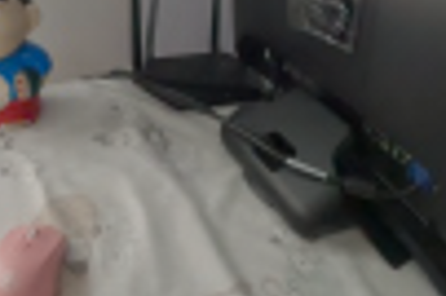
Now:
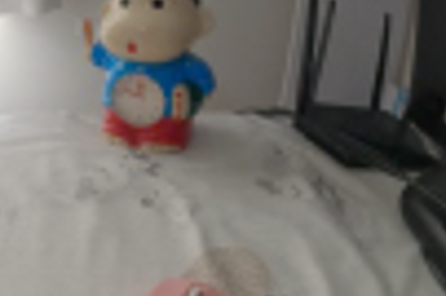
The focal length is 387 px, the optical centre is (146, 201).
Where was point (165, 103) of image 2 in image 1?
[10, 90]
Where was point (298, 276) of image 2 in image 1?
[121, 208]
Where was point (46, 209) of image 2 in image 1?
out of view
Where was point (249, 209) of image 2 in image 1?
[84, 162]
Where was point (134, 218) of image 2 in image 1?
out of view
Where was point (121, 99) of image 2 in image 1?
out of view
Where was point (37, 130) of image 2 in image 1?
out of view
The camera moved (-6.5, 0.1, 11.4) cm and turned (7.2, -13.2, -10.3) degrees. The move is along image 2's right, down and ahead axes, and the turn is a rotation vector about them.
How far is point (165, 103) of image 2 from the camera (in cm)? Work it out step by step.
Match in image 1: (10, 90)
Lens distortion: too large to triangulate
Estimated depth ~ 43.1 cm
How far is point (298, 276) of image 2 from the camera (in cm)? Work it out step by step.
Match in image 1: (121, 208)
Lens distortion: too large to triangulate
Estimated depth ~ 30.9 cm
